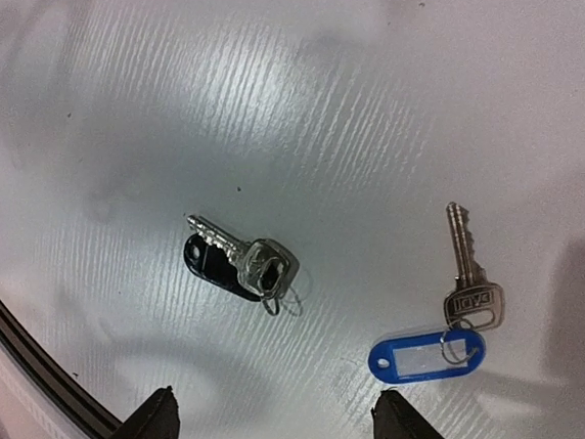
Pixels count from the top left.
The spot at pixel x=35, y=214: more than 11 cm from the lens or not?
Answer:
Yes
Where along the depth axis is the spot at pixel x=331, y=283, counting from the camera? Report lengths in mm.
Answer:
Around 141 mm
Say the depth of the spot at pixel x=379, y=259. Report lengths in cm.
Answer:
Around 13.3 cm
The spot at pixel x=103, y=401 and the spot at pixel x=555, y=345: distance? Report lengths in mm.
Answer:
Around 282 mm
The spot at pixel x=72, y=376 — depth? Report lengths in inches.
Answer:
Around 8.7 in
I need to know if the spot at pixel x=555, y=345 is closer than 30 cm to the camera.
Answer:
Yes
